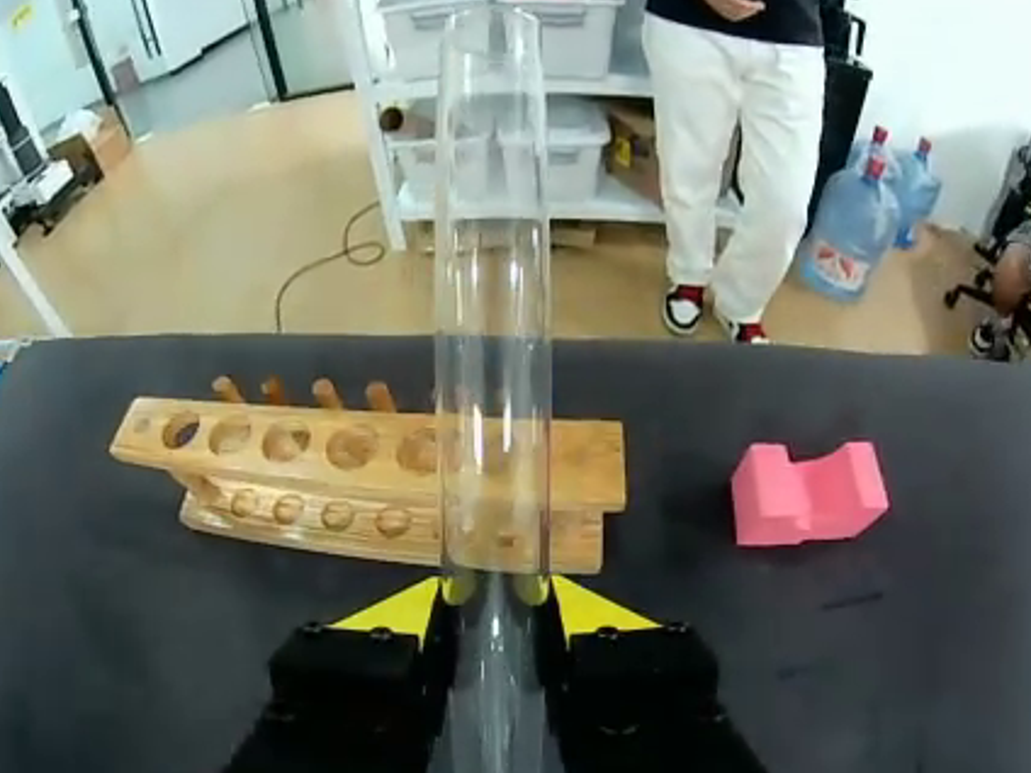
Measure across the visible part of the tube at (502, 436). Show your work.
Physical size ~ 2.0 cm
Opposite edges: (438, 436), (548, 436)
Size in the image = 548 - 438 = 110 px
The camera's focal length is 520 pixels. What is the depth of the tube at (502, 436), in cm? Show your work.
Depth = focal length * physical size / size in the image = 520 * 2.0 / 110 = 9.5 cm
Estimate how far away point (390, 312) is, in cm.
146.8
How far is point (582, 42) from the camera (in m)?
1.01
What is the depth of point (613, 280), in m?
1.48
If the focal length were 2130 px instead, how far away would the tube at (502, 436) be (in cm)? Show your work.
Depth = focal length * physical size / size in the image = 2130 * 2.0 / 110 = 38.7 cm
